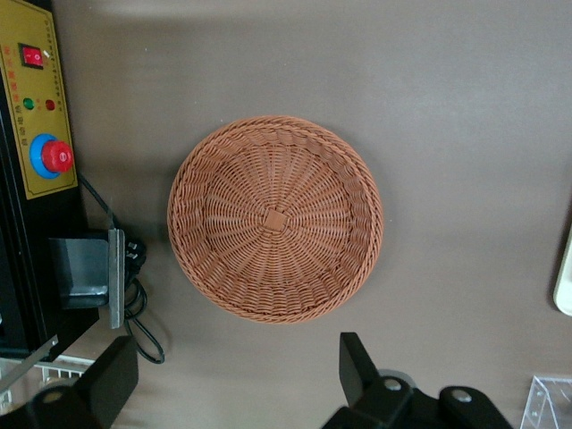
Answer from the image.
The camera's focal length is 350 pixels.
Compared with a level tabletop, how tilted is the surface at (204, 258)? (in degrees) 55
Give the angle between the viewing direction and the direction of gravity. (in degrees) 16
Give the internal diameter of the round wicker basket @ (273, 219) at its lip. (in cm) 27.2
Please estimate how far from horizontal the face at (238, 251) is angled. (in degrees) 1
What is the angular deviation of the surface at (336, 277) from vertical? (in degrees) 30
